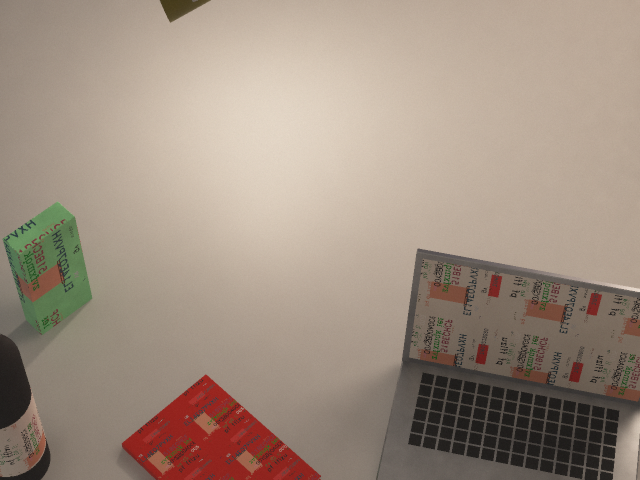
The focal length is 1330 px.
the laptop near column 514, row 376 observed depth:
5.8 feet
distance from camera to the surface at column 425, row 274:
5.5 feet
the box near column 48, row 267 depth value:
5.7 feet
the surface at column 439, row 241 camera range:
6.4 feet
the surface at column 180, row 474 camera depth:
5.5 feet
viewer distance to the surface at column 35, row 40:
7.2 feet
